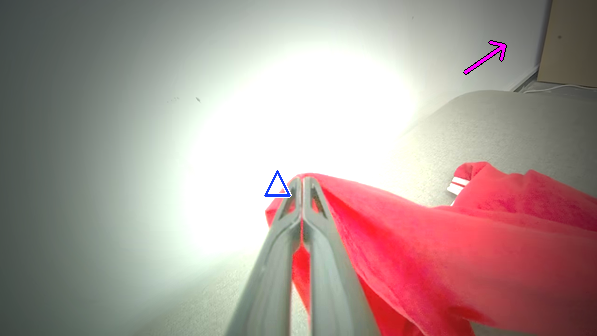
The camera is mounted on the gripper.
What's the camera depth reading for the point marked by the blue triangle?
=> 20.4 inches
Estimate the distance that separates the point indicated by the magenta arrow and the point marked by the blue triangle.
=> 39.2 inches
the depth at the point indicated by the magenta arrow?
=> 31.5 inches
